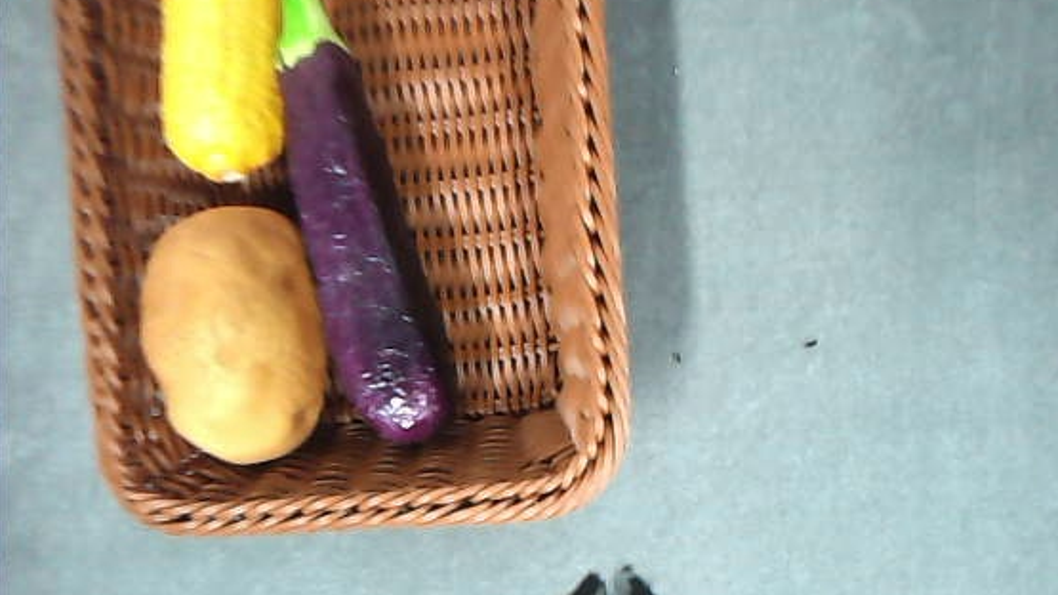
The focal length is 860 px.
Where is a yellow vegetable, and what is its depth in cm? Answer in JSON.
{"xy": [222, 67], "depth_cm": 30.3}
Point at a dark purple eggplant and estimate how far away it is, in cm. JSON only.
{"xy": [359, 258], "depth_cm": 30.5}
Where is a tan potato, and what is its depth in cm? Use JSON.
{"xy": [233, 334], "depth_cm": 28.5}
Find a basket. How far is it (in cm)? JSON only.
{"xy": [569, 220], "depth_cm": 29.5}
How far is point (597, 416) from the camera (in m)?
0.286
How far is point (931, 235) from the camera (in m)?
0.331
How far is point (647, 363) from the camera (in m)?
0.346
